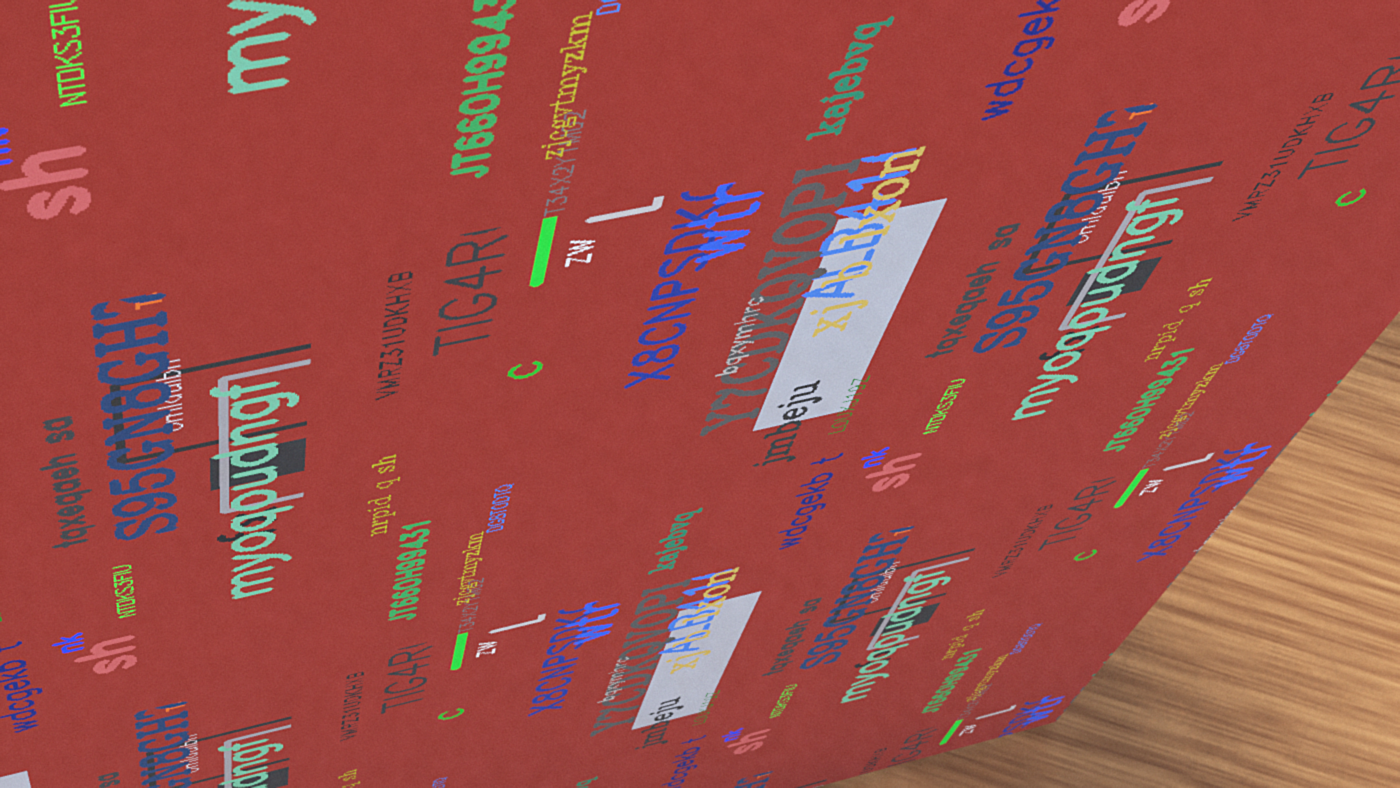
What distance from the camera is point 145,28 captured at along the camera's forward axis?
0.171m

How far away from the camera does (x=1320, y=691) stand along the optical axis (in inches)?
17.49

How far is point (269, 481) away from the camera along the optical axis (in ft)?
0.794

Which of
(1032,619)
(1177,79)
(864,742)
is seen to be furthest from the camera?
(864,742)

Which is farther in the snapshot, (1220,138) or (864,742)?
(864,742)

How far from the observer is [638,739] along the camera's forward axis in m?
0.359

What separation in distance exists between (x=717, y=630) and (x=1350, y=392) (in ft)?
0.657

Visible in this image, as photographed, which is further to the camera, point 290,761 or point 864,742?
point 864,742

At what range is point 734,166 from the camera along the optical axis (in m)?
0.216

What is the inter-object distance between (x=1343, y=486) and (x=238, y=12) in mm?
337

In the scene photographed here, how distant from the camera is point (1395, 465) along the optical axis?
0.471 meters

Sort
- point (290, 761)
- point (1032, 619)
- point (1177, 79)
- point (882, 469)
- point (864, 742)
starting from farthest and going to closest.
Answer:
point (864, 742) > point (1032, 619) > point (290, 761) > point (882, 469) > point (1177, 79)

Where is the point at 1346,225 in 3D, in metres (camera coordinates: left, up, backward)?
(-0.074, 0.019, -0.273)

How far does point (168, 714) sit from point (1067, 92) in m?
0.136

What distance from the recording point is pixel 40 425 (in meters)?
0.217

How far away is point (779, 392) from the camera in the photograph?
26.3cm

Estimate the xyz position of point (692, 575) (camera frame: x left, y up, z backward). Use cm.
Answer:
(0.1, -2.3, -30.5)

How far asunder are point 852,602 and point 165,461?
0.424 ft

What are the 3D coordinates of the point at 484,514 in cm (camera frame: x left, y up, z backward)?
(2.4, -1.4, -26.7)

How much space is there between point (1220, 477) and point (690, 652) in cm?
7.9

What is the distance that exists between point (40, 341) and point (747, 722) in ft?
0.611

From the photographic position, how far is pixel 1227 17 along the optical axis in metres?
0.221

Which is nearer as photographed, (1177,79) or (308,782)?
(1177,79)
